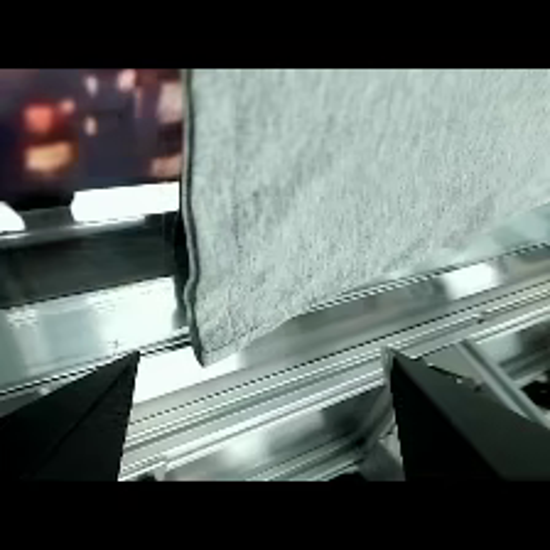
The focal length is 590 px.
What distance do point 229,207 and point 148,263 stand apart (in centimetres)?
3.3

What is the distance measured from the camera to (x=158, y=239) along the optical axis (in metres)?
0.193

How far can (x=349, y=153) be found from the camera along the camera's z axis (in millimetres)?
210

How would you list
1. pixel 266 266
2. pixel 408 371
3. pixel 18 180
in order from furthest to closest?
pixel 266 266
pixel 18 180
pixel 408 371

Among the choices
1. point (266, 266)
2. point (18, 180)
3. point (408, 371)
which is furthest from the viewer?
point (266, 266)

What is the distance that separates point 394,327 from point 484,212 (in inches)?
3.23

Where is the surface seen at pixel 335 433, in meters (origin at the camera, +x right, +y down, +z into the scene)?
(0.055, 0.104, 0.414)

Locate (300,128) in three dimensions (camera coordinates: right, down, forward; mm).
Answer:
(14, -50, 190)

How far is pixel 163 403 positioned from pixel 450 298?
0.597 feet

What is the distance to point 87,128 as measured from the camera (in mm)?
153

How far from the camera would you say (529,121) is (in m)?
0.257

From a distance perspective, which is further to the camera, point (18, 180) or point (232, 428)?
point (232, 428)

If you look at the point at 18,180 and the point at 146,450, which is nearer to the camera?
the point at 18,180

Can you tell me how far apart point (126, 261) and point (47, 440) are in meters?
0.115

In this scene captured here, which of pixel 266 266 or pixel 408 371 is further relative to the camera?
pixel 266 266

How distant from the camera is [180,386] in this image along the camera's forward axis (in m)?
0.264

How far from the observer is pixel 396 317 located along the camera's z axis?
32.8 centimetres

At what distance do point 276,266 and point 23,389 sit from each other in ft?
0.343

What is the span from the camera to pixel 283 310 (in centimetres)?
26.3

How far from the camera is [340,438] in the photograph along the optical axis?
42.8 cm

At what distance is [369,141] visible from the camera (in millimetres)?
211

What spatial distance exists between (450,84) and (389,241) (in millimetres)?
76

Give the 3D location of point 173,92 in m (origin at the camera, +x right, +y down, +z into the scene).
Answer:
(-0.022, -0.051, 0.157)
